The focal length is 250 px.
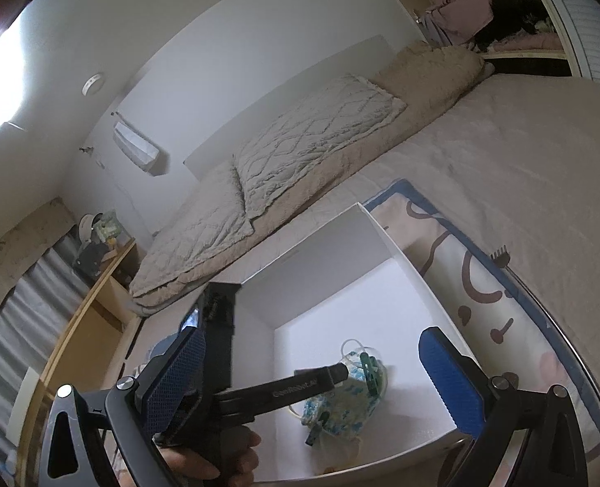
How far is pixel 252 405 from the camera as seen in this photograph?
12.5 centimetres

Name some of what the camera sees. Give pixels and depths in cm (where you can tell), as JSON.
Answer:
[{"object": "box", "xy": [398, 244]}, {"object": "blue-bordered cartoon mat", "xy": [467, 269], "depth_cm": 26.5}, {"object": "pouch", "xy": [344, 409], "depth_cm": 23.9}, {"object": "small black comb", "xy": [501, 257], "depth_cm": 26.1}, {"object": "cluttered shelf", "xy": [496, 19]}, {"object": "wooden desk", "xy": [102, 294]}]

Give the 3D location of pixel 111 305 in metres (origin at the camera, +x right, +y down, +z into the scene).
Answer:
(-1.032, 0.318, 1.069)

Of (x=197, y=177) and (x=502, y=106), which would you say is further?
(x=197, y=177)

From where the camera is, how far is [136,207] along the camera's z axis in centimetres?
120.2

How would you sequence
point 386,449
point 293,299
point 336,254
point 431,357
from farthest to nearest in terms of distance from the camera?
point 293,299 > point 336,254 > point 386,449 > point 431,357

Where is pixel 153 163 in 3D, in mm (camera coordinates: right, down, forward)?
(-702, -387, 1025)

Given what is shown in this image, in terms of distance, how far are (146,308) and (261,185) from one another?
0.78m

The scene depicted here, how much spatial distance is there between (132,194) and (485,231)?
1492 mm

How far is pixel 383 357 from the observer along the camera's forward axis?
0.904ft

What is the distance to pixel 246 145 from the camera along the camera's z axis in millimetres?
984

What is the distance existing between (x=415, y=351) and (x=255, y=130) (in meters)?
1.11

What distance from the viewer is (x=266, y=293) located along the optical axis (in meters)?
0.41

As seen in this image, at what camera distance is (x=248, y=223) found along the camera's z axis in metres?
0.87

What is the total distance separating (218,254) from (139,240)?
77.4cm

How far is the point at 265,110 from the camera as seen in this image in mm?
1047

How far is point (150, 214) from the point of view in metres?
1.23

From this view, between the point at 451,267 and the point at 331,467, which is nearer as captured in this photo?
the point at 331,467
